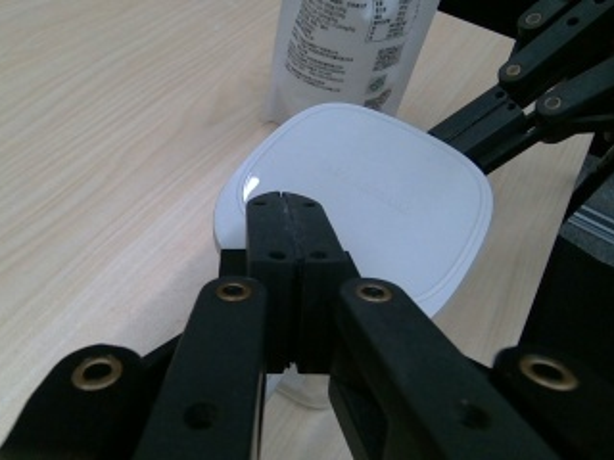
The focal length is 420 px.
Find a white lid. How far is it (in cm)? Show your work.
Pixel: (401, 192)
Opposite edges: (243, 162), (483, 239)
Span in the image = sqrt((483 - 243)^2 + (239 - 162)^2) = 252 px
Actual span ≈ 7.1 cm
Distance = focal length * actual span / span in the image = 420 * 7.1 / 252 = 11.8 cm
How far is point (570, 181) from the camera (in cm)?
30.7
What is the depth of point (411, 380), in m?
0.054
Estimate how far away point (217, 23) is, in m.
0.399
